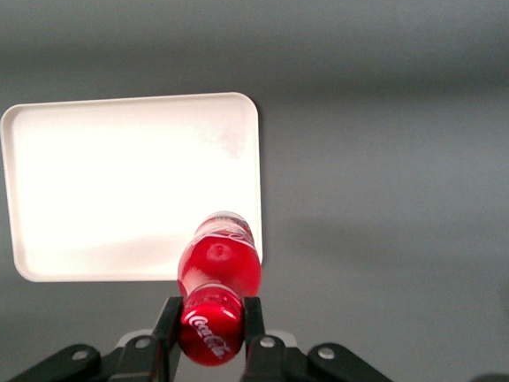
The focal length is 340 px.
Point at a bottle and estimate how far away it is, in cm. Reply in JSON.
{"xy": [219, 273], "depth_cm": 17.0}
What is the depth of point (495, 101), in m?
0.459
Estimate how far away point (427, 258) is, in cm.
48.8
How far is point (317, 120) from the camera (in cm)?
47.5
